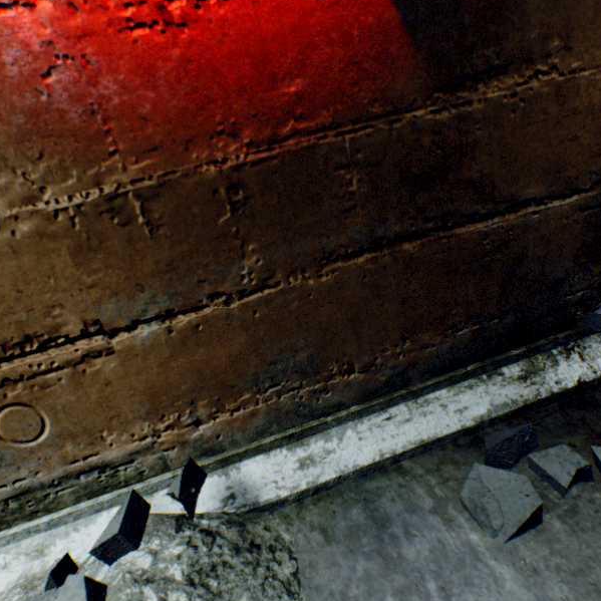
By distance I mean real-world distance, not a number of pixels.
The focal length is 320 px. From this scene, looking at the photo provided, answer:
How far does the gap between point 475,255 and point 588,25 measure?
620 mm

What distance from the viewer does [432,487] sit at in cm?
87

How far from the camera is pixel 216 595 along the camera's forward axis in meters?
0.68

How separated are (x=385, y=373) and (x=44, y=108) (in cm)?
104

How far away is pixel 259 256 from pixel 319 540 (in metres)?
0.73

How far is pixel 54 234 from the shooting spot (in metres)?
0.69

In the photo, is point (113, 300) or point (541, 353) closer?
point (113, 300)

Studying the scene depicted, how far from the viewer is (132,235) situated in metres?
0.73

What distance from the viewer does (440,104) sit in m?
0.81

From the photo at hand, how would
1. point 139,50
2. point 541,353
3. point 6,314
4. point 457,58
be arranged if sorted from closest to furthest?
point 139,50, point 6,314, point 457,58, point 541,353

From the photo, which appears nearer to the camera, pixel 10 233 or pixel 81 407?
pixel 10 233

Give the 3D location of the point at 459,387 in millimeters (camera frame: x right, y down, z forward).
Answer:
(503, 279, 1027)

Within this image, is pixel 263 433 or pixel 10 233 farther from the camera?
pixel 263 433

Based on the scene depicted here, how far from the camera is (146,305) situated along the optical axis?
30.5 inches

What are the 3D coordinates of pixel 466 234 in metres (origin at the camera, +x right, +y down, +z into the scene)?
(0.47, -0.19, 0.92)

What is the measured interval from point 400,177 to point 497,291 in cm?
48

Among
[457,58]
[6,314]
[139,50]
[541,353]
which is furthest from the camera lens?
[541,353]

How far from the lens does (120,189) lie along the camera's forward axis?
700 mm

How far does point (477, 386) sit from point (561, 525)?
1.27 ft

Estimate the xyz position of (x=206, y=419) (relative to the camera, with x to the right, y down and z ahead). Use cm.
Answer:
(-26, 34, 89)

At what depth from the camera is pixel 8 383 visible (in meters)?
0.75

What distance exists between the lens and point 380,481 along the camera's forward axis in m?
0.92

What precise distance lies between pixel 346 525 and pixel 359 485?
0.40 ft
